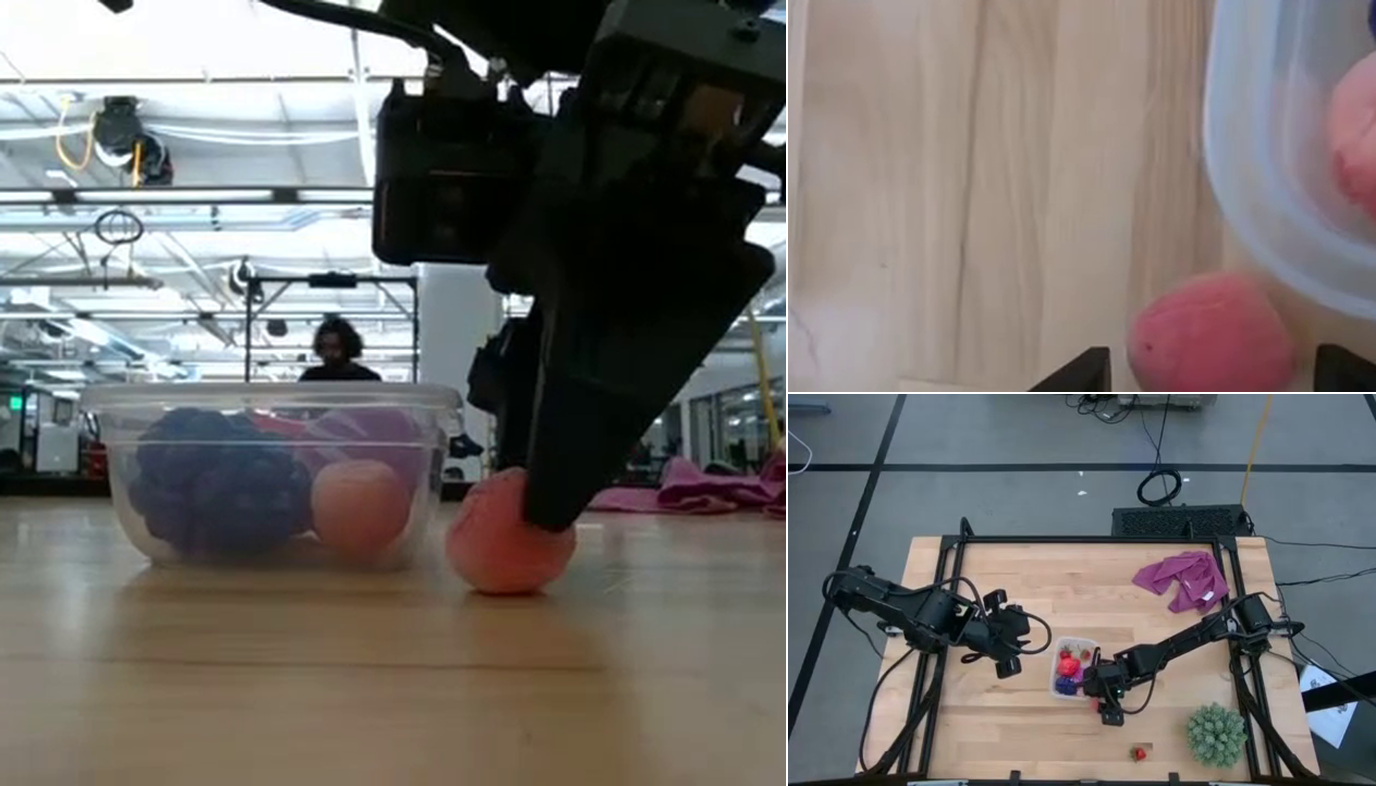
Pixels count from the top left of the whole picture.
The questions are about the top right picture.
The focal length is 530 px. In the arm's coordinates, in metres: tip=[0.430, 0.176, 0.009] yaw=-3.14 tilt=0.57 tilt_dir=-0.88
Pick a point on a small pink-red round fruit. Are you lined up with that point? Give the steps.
Small pink-red round fruit: at (1211, 352)
Going straight down, the gripper lands at: (1211, 366)
Gap right in the image ≈ 0.002 m
Gap up in the image ≈ 0.003 m
Image right, in the arm's axes = (cos(yaw), sin(yaw)) = (cos(-3.14), sin(-3.14)) = (-1.000, -0.002)
Image up, in the arm's axes = (-sin(yaw), cos(yaw)) = (0.002, -1.000)
Move = gap right × image right + gap up × image up = 0.002 × (-1.000, -0.002) + 0.003 × (0.002, -1.000) = (-0.002, -0.003) m
Target = tip + move = (0.430, 0.176) + (-0.002, -0.003) = (0.428, 0.173) m
Length of the move = √((-0.002)² + (-0.003)²) = 0.004 m
Lined up (within 0.02 m)? 0.004 < 0.02, so yes
